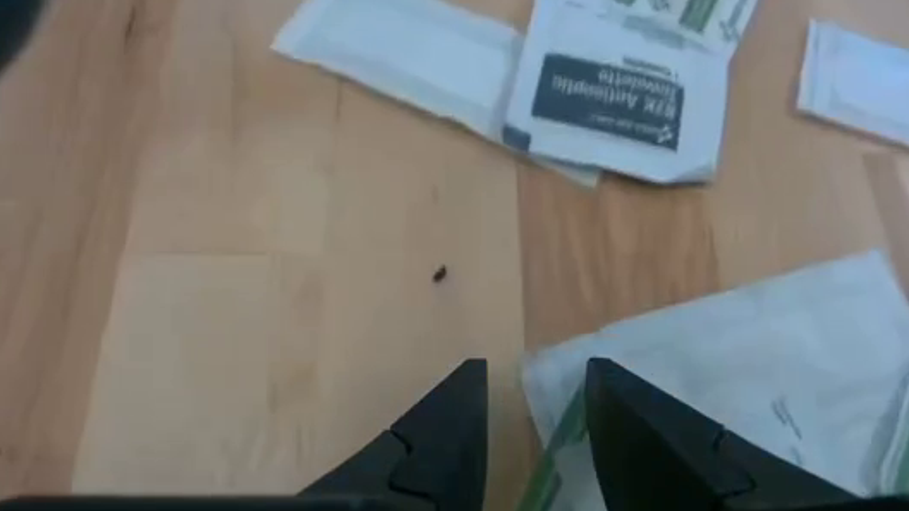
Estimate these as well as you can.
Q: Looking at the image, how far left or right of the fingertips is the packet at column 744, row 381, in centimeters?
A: right: 4.5 cm
